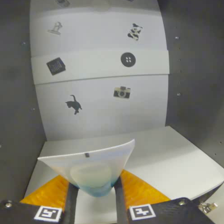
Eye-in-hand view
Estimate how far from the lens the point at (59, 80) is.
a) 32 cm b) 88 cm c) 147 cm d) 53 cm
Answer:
a
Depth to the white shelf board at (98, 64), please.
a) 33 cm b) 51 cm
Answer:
a
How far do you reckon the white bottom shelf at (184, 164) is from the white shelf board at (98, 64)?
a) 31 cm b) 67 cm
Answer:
a
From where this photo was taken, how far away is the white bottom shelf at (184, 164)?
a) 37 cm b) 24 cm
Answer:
b
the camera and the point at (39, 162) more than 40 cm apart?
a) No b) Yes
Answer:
a
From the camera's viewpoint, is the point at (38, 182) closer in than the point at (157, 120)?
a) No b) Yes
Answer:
b
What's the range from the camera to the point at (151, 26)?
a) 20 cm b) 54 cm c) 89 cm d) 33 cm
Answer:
d
